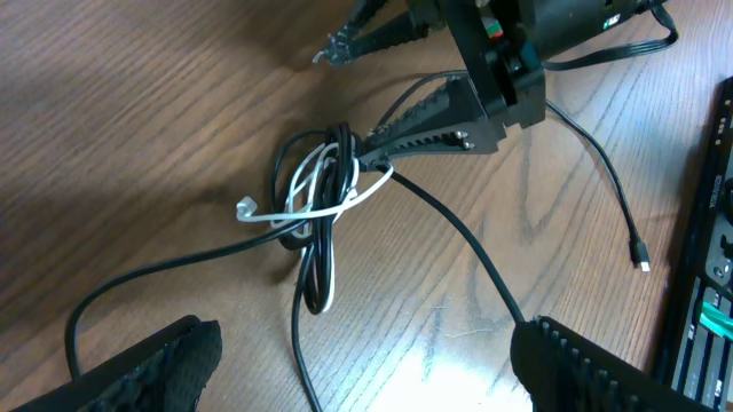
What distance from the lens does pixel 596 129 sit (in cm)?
39.1

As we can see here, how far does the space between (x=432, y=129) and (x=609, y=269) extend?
272mm

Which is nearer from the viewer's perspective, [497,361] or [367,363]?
[367,363]

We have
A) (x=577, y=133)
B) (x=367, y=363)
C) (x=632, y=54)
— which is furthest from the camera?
(x=632, y=54)

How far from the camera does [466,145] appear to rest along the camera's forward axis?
8.08 inches

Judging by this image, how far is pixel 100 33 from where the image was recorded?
271mm

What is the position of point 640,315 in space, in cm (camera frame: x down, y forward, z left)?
(10.2, 34.5, -25.5)

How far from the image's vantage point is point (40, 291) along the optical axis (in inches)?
8.74

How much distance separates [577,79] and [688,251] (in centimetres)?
21.0

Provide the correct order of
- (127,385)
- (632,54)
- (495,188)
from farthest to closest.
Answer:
(632,54)
(495,188)
(127,385)

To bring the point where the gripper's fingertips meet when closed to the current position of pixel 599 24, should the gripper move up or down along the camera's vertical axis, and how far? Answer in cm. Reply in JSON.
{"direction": "up", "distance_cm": 11.8}

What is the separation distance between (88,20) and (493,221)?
1.159 feet

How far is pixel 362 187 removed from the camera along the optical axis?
0.978ft

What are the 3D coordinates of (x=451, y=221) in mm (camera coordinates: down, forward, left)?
(13, 313, -69)

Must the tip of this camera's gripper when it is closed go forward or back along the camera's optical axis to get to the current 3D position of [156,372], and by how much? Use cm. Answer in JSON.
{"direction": "back", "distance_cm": 2.1}

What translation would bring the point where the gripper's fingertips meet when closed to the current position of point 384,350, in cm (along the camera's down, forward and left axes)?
(7.2, 17.6, -1.2)

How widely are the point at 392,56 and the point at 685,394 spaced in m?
0.39

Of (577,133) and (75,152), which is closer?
(75,152)

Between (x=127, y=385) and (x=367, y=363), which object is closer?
(x=127, y=385)

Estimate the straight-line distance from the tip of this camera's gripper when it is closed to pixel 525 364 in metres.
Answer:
0.04

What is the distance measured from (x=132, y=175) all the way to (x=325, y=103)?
0.15 metres

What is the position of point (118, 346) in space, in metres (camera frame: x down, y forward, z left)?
(0.086, 0.226, 0.154)

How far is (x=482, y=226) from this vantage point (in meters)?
0.32

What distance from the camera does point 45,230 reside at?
230mm

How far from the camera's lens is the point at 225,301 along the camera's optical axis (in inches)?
9.82

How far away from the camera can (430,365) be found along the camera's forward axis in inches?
10.92

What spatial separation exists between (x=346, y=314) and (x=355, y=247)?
4.9 cm
